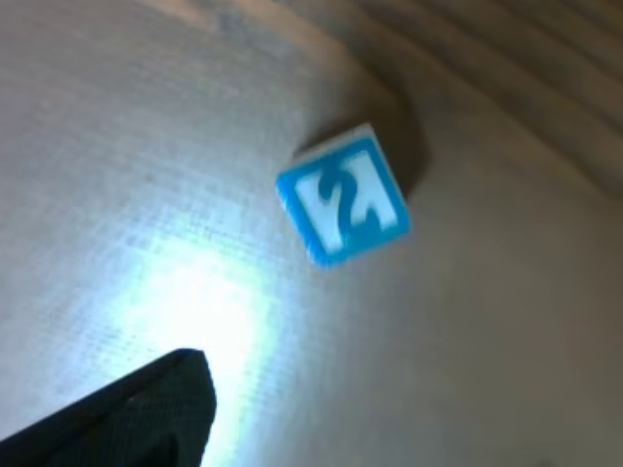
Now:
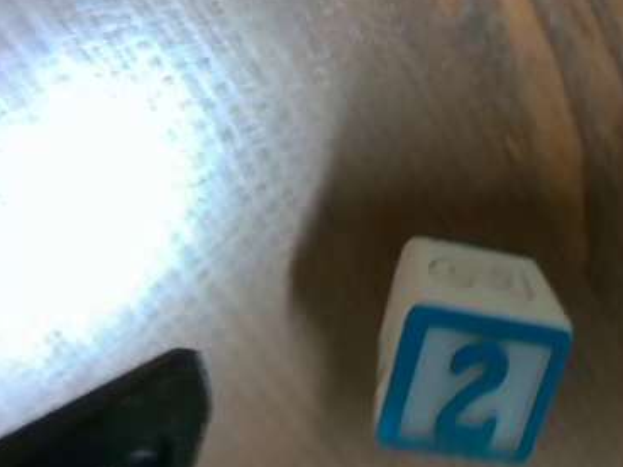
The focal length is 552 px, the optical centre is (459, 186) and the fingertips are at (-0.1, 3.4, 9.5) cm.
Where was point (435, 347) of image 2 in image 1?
[306, 193]
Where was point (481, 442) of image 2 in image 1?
[375, 229]
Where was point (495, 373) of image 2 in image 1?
[349, 183]
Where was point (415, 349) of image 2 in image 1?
[296, 201]
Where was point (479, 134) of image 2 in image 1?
[280, 83]
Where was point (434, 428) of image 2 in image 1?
[342, 238]
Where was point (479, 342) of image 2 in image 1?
[324, 174]
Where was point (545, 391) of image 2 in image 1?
[385, 176]
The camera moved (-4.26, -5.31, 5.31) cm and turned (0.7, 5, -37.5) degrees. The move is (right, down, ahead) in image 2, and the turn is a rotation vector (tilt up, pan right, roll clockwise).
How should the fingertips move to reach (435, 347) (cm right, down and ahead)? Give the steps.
In image 1: (306, 193)
Lens distortion: small
Corrected for the turn = (306, 193) rotated by (-0.7, -5, 37.5) degrees = (283, 87)
Shift in y = 87 - 347 = -260 px
Pixels from centre = 87 - 186 = -99 px
Depth = (focal length · move down - pixels from centre · move ahead) / shift = (552 · (-5.31) - (-99) · 5.31) / (-260) = (-2931.12 - (-525.69)) / (-260) = -2405.43 / (-260) = 9.3 cm
Right of the camera = (x - centre x) · depth / focal length = (435 - 459) · 9.3 / 552 = -0.4 cm
Down from the camera = (y - centre y) · depth / focal length = (347 - 186) · 9.3 / 552 = 2.7 cm
Offset = (right, down, depth) - fingertips = (-0.4, 2.7, 9.3) - (-0.1, 3.4, 9.5) = (-0.3, -0.7, -0.2) cm
Between the fingers? yes
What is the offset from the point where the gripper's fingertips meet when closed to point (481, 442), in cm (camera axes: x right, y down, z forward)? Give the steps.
In image 1: (375, 229)
Lens distortion: small
Corrected for the turn = (375, 229) rotated by (-0.7, -5, 37.5) degrees = (317, 160)
Shift in y = 160 - 442 = -282 px
Pixels from centre = 160 - 186 = -26 px
Depth = (focal length · move down - pixels from centre · move ahead) / shift = (552 · (-5.31) - (-26) · 5.31) / (-282) = (-2931.12 - (-138.06)) / (-282) = -2793.06 / (-282) = 9.9 cm
Right of the camera = (x - centre x) · depth / focal length = (481 - 459) · 9.9 / 552 = 0.4 cm
Down from the camera = (y - centre y) · depth / focal length = (442 - 186) · 9.9 / 552 = 4.6 cm
Offset = (right, down, depth) - fingertips = (0.4, 4.6, 9.9) - (-0.1, 3.4, 9.5) = (0.5, 1.2, 0.4) cm
Between the fingers? maybe
